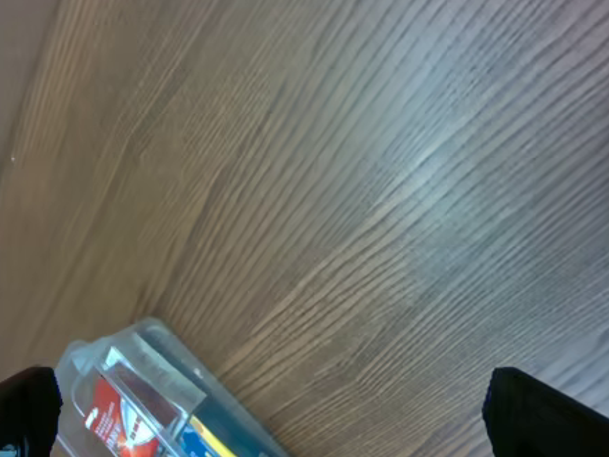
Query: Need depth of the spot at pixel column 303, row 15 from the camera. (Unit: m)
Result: 0.340 m
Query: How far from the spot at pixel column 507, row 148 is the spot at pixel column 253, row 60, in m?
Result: 0.202 m
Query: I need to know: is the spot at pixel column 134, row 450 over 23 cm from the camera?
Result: yes
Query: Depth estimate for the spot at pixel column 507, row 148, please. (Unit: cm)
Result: 30.7 cm
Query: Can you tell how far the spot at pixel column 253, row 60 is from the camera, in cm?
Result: 36.4 cm
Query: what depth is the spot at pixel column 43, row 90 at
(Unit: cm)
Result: 47.1 cm
